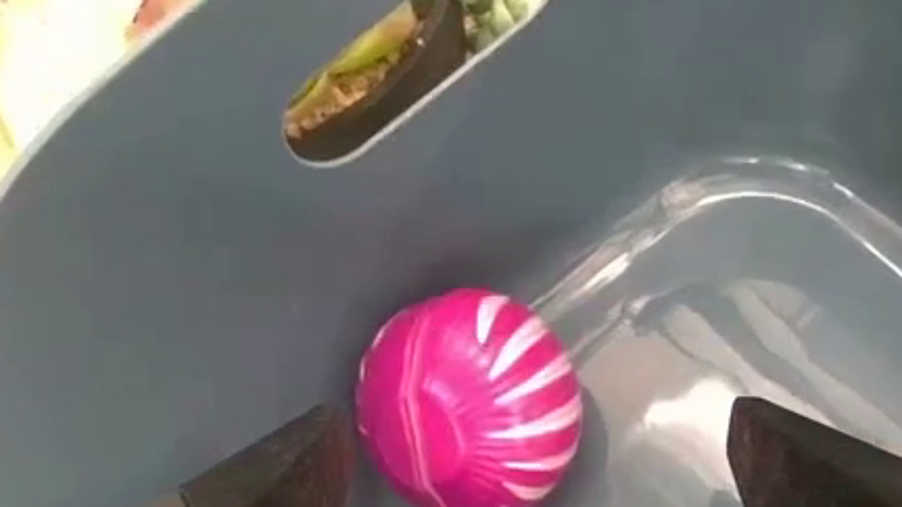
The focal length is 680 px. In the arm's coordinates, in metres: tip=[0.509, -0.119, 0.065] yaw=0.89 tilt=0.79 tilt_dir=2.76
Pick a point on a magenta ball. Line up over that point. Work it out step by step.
Magenta ball: pixel (466, 376)
Going straight down, the gripper lands at: (580, 465)
Gap right in the image ≈ -0.020 m
Gap up in the image ≈ 0.016 m
Image right, in the arm's axes = (cos(yaw), sin(yaw)) = (cos(0.89), sin(0.89)) = (0.629, 0.777)
Image up, in the arm's axes = (-sin(yaw), cos(yaw)) = (-0.777, 0.629)
Move = gap right · image right + gap up · image up = -0.020 · (0.629, 0.777) + 0.016 · (-0.777, 0.629) = (-0.025, -0.005) m
Goal = tip + move = (0.509, -0.119) + (-0.025, -0.005) = (0.484, -0.124) m
Length of the move = √((-0.025)² + (-0.005)²) = 0.025 m
Lined up already (within 0.02 m)? 0.025 ≥ 0.02, so no
